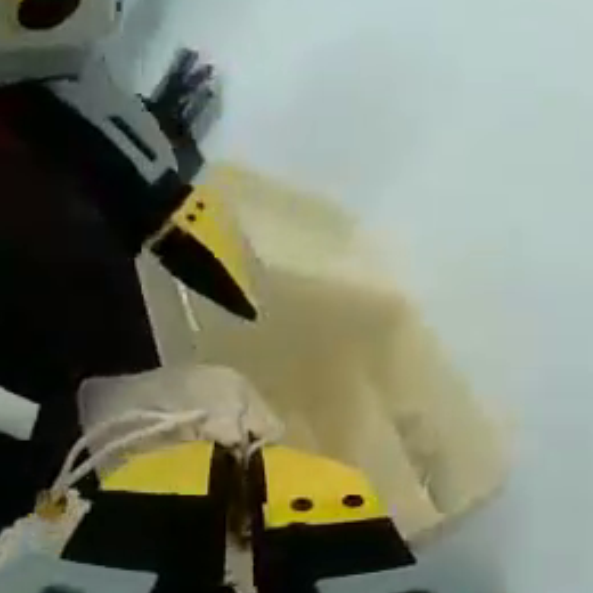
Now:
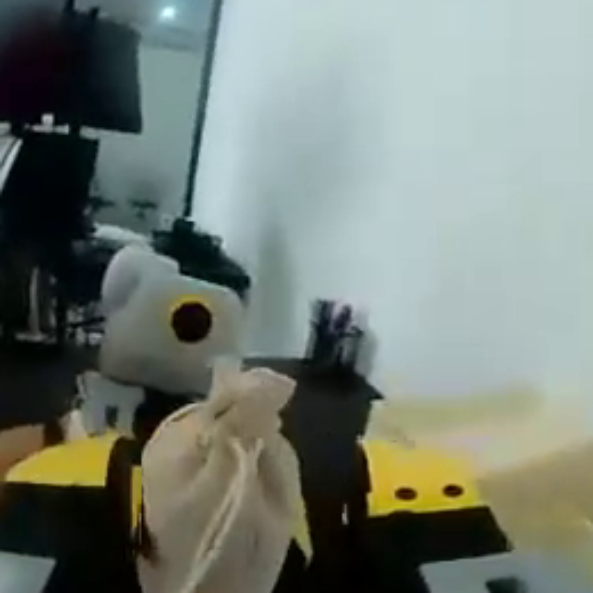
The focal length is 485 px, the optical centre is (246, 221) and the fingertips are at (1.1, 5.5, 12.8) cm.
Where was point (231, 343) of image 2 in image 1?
[92, 39]
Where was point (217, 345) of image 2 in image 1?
[77, 35]
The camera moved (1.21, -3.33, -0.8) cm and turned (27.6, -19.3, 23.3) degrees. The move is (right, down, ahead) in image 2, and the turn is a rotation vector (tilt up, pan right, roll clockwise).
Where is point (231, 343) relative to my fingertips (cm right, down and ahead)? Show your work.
In image 1: (92, 39)
Lens distortion: too large to triangulate
Depth by eye: about 25.1 cm
Right of the camera: about -0.8 cm
Down from the camera: about 6.5 cm
From the fingertips = (right, down, depth) - fingertips = (-0.8, 6.5, 25.1) - (1.1, 5.5, 12.8) = (-1.9, 1.0, 12.3) cm
Between the fingers? no
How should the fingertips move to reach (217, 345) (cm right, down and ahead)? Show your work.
In image 1: (77, 35)
Lens distortion: too large to triangulate
Depth by eye: about 24.7 cm
Right of the camera: about -1.5 cm
Down from the camera: about 6.5 cm
From the fingertips = (right, down, depth) - fingertips = (-1.5, 6.5, 24.7) - (1.1, 5.5, 12.8) = (-2.6, 1.0, 11.9) cm
Between the fingers? no
